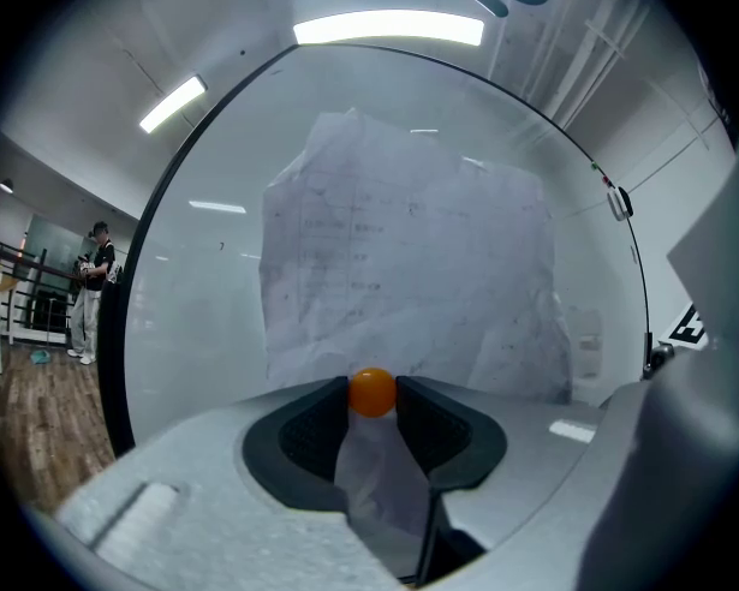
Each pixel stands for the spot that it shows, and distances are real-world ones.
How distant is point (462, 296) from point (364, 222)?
0.257 ft

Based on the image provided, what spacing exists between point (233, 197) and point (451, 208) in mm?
170

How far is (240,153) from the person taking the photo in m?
0.126

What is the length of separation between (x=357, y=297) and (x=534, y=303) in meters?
0.130

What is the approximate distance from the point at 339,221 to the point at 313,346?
0.076m

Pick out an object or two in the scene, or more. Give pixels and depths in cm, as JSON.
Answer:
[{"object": "small orange knob", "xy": [373, 392], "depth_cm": 10.2}]

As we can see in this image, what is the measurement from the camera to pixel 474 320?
4.42 inches

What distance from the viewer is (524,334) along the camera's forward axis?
0.346 ft

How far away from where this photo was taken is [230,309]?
108 millimetres

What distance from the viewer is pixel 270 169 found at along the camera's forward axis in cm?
12.6

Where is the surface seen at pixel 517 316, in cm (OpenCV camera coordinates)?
(10.6, 1.6, 10.9)

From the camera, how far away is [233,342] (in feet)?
0.343

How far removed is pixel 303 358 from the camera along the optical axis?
0.340 ft

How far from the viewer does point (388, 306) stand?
0.356ft

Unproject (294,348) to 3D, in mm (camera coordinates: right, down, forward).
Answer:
(-45, 33, 104)
